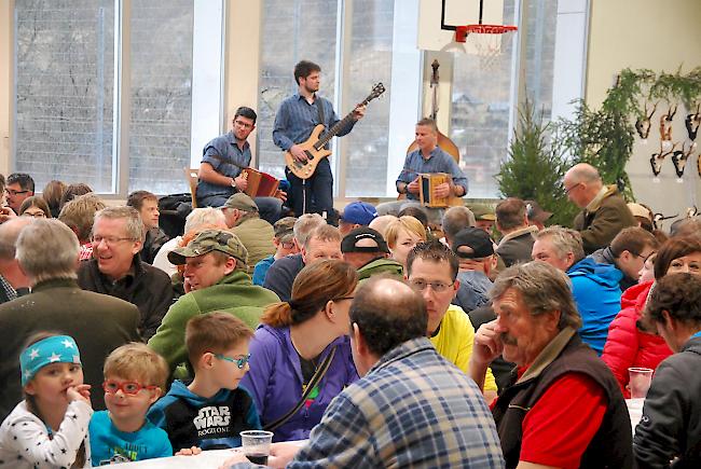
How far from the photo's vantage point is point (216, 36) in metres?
12.2

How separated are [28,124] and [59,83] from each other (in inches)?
22.1

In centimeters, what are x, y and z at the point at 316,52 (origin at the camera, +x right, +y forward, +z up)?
(-42, 1324, 224)

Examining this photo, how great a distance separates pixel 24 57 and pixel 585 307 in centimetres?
737

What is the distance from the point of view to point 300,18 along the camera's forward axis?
511 inches

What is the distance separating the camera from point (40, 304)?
3650 millimetres

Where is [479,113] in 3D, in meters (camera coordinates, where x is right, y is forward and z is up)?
(1.81, 15.09, 1.69)

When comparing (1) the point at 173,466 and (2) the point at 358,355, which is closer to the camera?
(2) the point at 358,355

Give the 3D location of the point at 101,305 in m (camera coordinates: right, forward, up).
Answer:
(-0.89, 3.84, -0.25)

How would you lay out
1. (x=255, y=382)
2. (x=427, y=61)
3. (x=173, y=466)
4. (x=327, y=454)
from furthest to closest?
(x=427, y=61), (x=255, y=382), (x=173, y=466), (x=327, y=454)

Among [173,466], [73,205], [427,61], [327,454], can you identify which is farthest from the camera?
[427,61]

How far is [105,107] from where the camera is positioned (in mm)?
11539

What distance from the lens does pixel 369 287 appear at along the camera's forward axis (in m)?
2.65

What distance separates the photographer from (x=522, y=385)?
3.22 meters

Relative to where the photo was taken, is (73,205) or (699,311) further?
(73,205)

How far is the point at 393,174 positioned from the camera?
14.2 m

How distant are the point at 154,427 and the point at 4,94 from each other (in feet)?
26.2

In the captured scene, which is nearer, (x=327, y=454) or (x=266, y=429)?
(x=327, y=454)

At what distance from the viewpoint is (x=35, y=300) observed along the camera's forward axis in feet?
12.0

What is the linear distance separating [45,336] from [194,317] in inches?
22.4

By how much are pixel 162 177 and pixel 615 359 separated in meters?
7.87

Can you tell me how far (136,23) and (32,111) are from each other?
1.54 m

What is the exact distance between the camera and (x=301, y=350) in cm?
388
